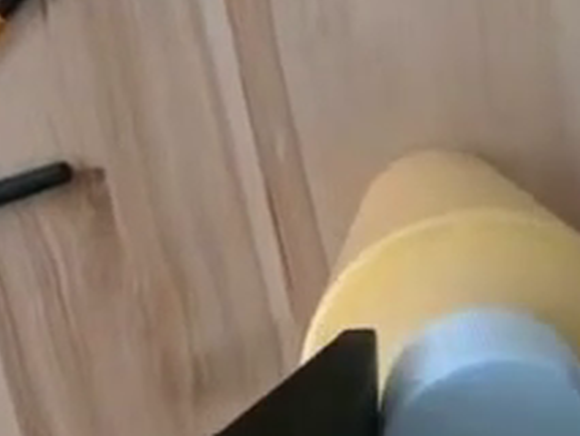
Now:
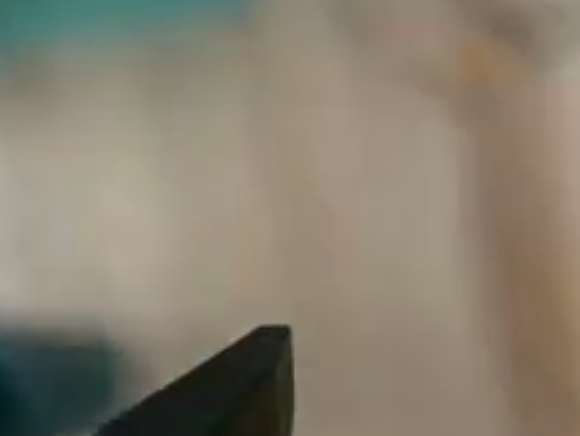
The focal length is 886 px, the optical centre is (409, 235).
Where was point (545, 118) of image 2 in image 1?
out of view
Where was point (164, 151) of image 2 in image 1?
out of view
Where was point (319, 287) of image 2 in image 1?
out of view
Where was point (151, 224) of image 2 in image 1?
out of view
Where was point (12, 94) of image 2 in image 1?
out of view
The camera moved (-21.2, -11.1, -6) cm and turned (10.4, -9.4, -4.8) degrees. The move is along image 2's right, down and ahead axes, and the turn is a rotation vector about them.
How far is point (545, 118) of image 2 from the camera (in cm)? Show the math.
In image 1: out of view, so can't triangulate
Depth by eye ≈ 34.9 cm
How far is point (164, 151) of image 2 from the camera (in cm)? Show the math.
In image 1: out of view, so can't triangulate
Depth by eye ≈ 37.4 cm
